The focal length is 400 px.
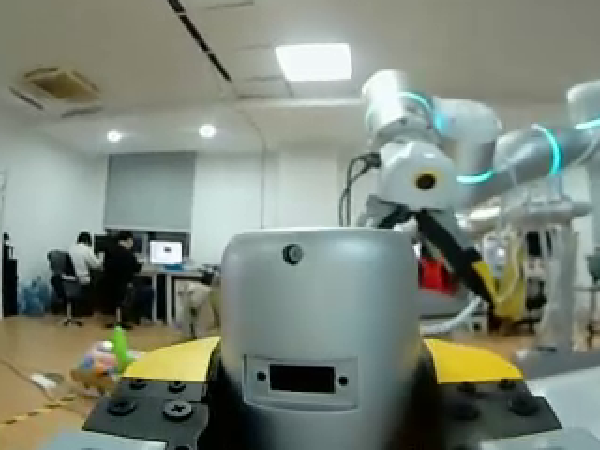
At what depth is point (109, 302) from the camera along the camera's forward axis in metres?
4.513

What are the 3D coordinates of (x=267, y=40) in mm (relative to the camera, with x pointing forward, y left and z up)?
(2886, 278, 1444)

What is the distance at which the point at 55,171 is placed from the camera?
4.647 metres

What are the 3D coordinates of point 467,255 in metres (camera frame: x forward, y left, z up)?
(0.402, -0.179, -0.037)

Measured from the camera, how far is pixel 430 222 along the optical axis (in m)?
0.430

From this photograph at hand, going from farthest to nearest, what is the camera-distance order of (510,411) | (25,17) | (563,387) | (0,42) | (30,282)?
(30,282), (0,42), (25,17), (563,387), (510,411)

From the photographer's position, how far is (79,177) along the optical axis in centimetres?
507.7

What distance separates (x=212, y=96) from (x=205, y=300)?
81.64 inches

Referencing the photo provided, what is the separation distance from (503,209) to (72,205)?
533.9 centimetres

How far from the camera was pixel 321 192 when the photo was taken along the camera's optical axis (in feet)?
16.253

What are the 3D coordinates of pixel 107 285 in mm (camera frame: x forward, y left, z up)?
(4501, 2380, -810)

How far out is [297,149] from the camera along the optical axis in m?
5.070

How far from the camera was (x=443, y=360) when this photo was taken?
8.9 centimetres

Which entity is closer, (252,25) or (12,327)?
(252,25)

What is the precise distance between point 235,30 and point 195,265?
2944 millimetres

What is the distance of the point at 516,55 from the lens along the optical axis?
9.226ft

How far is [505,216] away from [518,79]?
8.406 ft

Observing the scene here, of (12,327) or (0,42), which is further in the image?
(12,327)

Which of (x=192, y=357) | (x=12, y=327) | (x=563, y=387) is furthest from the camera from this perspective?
(x=12, y=327)

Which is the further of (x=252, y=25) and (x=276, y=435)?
(x=252, y=25)

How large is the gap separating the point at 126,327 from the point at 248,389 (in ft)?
15.556

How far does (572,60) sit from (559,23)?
68.2 cm

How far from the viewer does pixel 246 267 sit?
0.089m
